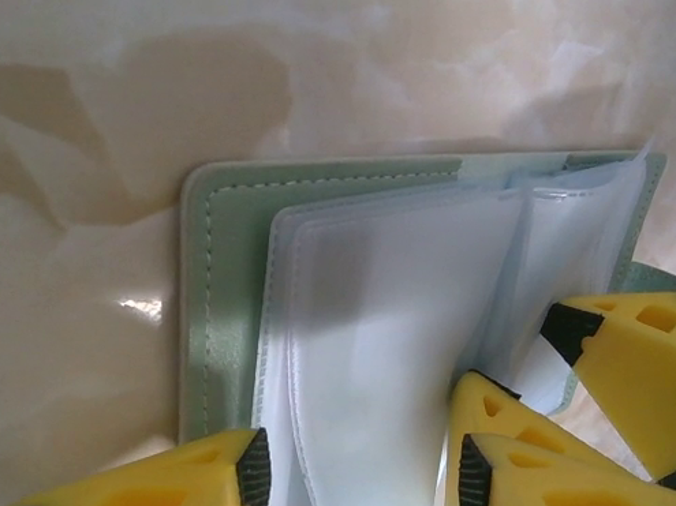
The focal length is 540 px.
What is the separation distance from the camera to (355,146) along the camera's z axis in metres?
0.096

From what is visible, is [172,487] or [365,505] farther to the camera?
[365,505]

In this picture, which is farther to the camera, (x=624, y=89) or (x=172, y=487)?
(x=624, y=89)

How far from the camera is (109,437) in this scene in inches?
3.51

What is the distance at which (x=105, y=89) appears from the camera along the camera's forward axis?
0.221ft

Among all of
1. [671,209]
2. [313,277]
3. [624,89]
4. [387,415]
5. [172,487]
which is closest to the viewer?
[172,487]

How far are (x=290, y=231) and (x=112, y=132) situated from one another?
0.098ft

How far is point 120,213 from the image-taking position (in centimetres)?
7.5

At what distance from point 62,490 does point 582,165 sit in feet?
0.465

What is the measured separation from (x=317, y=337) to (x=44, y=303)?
1.76 inches

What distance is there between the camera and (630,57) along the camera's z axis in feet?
0.461

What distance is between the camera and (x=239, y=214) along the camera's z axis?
0.085m

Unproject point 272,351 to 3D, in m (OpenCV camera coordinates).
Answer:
(-0.012, 0.018, 0.096)

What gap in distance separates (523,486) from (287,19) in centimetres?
7.2

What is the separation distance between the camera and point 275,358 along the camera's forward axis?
0.318 feet

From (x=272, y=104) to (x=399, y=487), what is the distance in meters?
0.109

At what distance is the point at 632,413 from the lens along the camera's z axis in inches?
6.05

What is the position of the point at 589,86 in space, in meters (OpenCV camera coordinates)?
(0.064, -0.042, 0.134)

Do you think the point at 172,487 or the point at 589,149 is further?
the point at 589,149

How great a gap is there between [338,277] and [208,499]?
4.3 centimetres

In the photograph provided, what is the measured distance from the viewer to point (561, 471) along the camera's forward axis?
0.073 metres

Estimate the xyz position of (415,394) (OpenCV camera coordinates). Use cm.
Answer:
(1.9, 3.4, 12.8)

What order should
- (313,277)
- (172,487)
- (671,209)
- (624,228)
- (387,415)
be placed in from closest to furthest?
1. (172,487)
2. (313,277)
3. (387,415)
4. (624,228)
5. (671,209)
